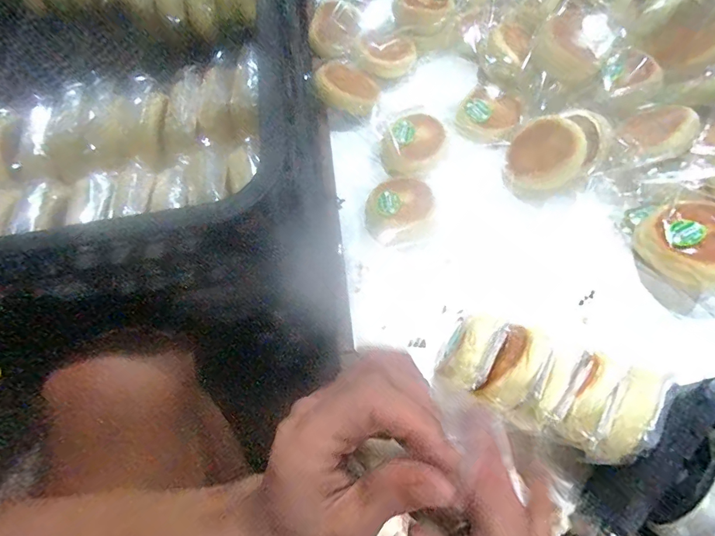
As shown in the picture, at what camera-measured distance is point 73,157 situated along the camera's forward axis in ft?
1.135

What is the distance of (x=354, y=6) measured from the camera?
0.636 metres

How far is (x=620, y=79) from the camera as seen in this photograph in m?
0.514

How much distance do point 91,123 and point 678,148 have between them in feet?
1.948

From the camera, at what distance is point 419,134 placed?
53.1cm

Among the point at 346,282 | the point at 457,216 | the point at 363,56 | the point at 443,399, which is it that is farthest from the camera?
the point at 363,56

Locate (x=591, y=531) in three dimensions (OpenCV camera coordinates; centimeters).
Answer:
(19.3, 21.8, 34.2)

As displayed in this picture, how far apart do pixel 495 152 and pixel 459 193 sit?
2.91 inches

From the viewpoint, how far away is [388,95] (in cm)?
58.5

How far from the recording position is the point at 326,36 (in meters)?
0.589

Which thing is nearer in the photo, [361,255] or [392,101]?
[361,255]

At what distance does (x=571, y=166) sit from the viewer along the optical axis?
47.8cm

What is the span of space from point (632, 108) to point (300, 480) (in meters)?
0.565

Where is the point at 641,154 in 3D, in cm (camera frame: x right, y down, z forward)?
(33.0, -13.2, 48.0)

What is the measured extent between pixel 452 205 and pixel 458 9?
318mm

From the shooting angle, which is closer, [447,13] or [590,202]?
[590,202]

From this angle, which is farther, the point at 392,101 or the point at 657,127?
the point at 392,101

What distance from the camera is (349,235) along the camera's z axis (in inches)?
19.42

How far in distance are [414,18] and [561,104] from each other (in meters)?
0.244

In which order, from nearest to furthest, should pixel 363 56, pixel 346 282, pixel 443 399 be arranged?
pixel 443 399 → pixel 346 282 → pixel 363 56

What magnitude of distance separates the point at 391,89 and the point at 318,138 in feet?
0.447

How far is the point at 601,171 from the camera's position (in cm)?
48.8

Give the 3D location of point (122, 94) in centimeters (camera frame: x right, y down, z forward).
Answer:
(-19.5, -14.4, 34.3)
